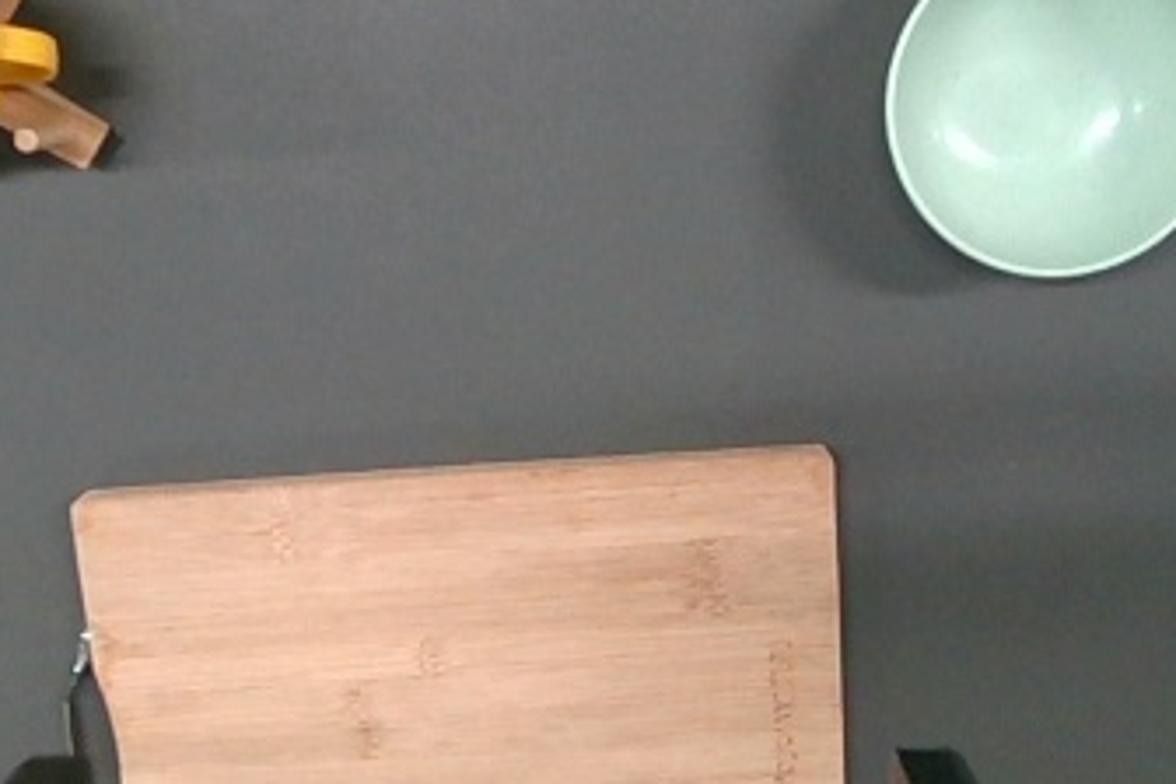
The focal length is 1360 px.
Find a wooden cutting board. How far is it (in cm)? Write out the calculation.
Pixel: (491, 715)
Edge pixels: (115, 740), (838, 695)
Size in the image = √((838 − 115)² + (740 − 695)²) = 724 px
Actual size ≈ 32.5 cm
Distance from the camera = focal length × actual size ÷ size in the image = 1360 × 32.5 ÷ 724 = 61.0 cm
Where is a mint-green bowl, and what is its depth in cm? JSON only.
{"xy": [1058, 85], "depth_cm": 55.5}
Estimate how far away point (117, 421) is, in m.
0.593
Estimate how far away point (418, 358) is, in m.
0.588
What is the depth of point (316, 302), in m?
0.584
